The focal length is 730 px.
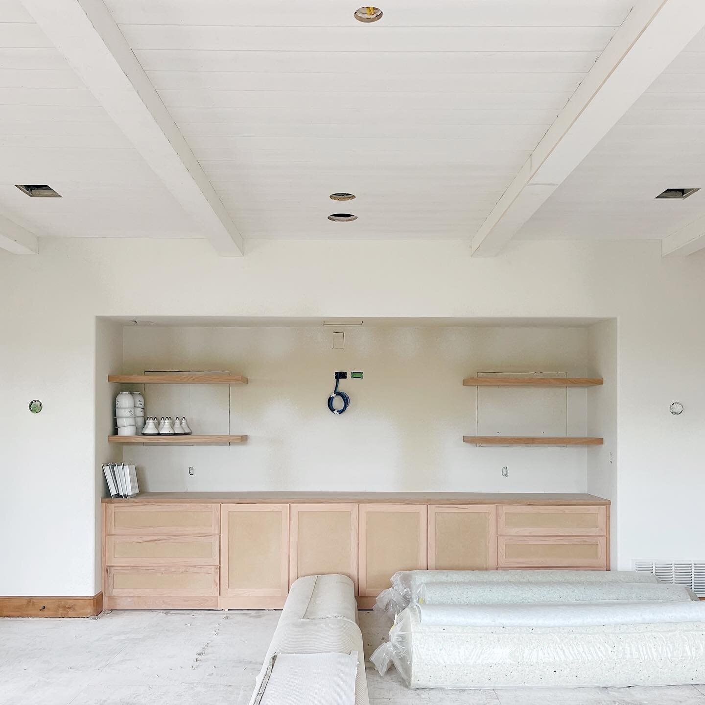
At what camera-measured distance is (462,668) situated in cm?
380

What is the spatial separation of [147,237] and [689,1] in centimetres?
404

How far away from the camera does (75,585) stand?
5.12 m

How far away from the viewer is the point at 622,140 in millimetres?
3270

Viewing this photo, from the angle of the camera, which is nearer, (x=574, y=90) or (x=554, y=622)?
(x=574, y=90)

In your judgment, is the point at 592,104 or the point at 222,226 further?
the point at 222,226

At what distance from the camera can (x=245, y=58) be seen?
2.51 metres

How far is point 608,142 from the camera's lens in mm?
3301

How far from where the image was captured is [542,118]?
3.01 metres

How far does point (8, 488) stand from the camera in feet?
16.9

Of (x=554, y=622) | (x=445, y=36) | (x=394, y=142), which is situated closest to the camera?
(x=445, y=36)

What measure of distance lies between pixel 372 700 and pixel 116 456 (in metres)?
2.90

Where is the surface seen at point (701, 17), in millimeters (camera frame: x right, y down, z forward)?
(965, -926, 2018)

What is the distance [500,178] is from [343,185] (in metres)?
0.83

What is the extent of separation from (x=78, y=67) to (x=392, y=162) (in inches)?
64.1

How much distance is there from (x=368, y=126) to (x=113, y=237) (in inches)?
109

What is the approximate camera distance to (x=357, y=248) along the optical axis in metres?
5.27

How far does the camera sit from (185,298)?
5250 mm

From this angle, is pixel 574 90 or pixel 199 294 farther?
pixel 199 294

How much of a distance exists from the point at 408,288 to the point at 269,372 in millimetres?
1427

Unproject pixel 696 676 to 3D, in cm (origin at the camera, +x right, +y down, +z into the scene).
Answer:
(183, 172, 387)

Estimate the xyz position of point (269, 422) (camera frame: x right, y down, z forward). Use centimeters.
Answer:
(-68, 56, 592)

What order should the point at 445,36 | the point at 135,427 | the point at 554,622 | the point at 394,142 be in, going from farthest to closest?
the point at 135,427, the point at 554,622, the point at 394,142, the point at 445,36
